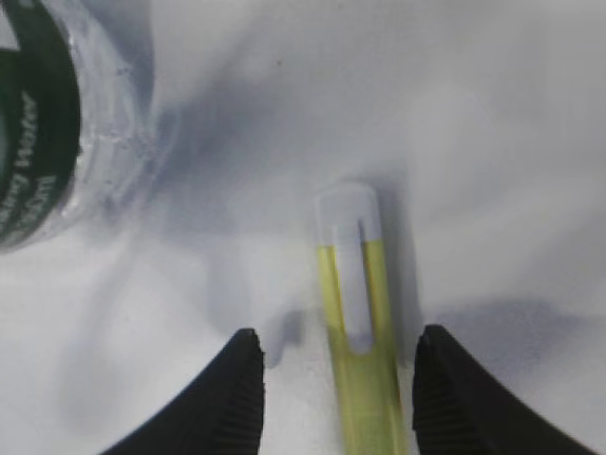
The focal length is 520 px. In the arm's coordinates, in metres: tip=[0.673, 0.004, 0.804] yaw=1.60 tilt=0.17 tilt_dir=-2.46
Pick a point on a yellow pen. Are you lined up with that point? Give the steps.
Yellow pen: at (359, 360)
Going straight down, the gripper lands at: (334, 342)
Gap right in the picture ≈ 0.006 m
Gap up in the picture ≈ -0.002 m
Picture right, in the arm's axes = (cos(yaw), sin(yaw)) = (cos(1.60), sin(1.60)) = (-0.029, 1.000)
Picture up, in the arm's axes = (-sin(yaw), cos(yaw)) = (-1.000, -0.029)
Move = gap right · picture right + gap up · picture up = 0.006 · (-0.029, 1.000) + (-0.002) · (-1.000, -0.029) = (0.002, 0.006) m
Goal = tip + move = (0.673, 0.004) + (0.002, 0.006) = (0.675, 0.010) m
Distance to move = √(0.002² + 0.006²) = 0.006 m
Lined up (within 0.02 m)? 0.006 < 0.02, so yes
